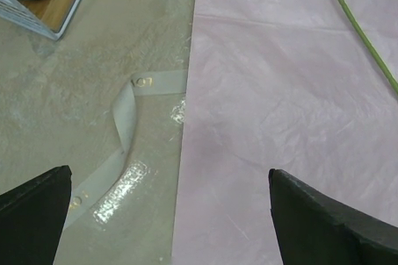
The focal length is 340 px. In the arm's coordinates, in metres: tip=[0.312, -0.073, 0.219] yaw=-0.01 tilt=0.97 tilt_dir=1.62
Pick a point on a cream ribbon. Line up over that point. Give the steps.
Cream ribbon: pixel (126, 125)
Going straight down, the gripper lands at: (192, 168)
Error right in the picture ≈ -0.064 m
Error up in the picture ≈ 0.041 m
Picture right, in the arm's axes = (cos(yaw), sin(yaw)) = (cos(-0.01), sin(-0.01)) = (1.000, -0.010)
Picture up, in the arm's axes = (-sin(yaw), cos(yaw)) = (0.010, 1.000)
Move = error right × picture right + error up × picture up = -0.064 × (1.000, -0.010) + 0.041 × (0.010, 1.000) = (-0.064, 0.042) m
New position = tip + move = (0.312, -0.073) + (-0.064, 0.042) = (0.248, -0.031) m
Distance to move = √((-0.064)² + 0.042²) = 0.077 m
Lined up before moving (within 0.02 m)? 0.077 ≥ 0.02, so no
